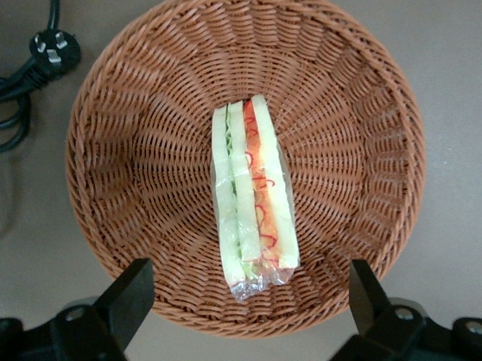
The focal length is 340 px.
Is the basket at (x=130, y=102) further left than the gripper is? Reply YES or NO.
YES

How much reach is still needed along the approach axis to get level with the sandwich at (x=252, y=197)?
That'd be 7.2 centimeters.

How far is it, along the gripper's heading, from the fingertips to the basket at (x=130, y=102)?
About 14.2 centimeters.

